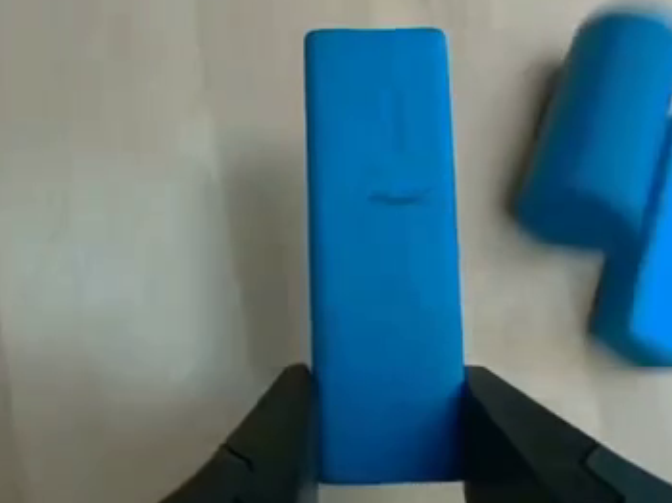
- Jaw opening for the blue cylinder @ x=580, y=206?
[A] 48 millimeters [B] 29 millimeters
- B
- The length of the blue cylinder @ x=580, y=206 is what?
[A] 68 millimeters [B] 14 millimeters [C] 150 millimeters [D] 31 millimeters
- A
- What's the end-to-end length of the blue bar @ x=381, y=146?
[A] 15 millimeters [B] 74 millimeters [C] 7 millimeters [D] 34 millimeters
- B
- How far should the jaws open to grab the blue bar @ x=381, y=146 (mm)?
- 24 millimeters
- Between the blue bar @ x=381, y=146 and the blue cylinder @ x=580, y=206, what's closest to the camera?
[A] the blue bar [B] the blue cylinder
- A
